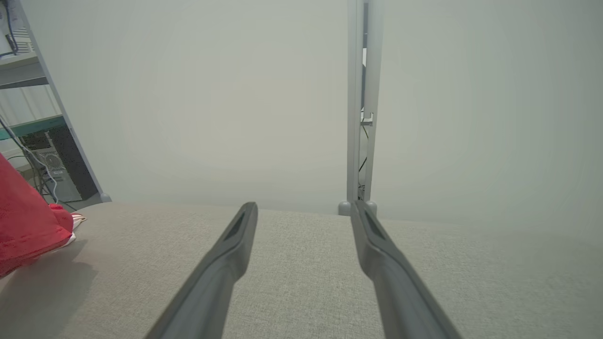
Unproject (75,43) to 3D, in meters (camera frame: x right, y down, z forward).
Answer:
(-0.701, -0.445, 0.684)

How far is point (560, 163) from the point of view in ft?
1.758

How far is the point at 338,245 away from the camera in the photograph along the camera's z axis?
345mm

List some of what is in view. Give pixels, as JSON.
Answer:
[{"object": "shelf rack", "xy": [23, 71]}]

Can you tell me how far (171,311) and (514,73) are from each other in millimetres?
716

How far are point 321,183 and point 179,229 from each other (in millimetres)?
413

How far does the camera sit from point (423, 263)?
0.302 metres

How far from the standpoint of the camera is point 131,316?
253mm

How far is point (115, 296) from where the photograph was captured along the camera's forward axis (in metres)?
0.276

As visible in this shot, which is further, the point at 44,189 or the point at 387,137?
the point at 44,189

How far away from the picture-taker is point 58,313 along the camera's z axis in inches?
10.22

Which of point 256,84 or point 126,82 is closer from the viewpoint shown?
point 256,84

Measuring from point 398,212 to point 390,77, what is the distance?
37.3 cm

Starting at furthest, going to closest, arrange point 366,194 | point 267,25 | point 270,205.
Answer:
1. point 270,205
2. point 366,194
3. point 267,25

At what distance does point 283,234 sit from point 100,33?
81.9 cm

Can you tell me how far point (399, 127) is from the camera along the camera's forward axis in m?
0.598

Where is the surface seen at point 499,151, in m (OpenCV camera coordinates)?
(0.485, -0.087, 0.560)

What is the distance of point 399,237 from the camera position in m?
0.361
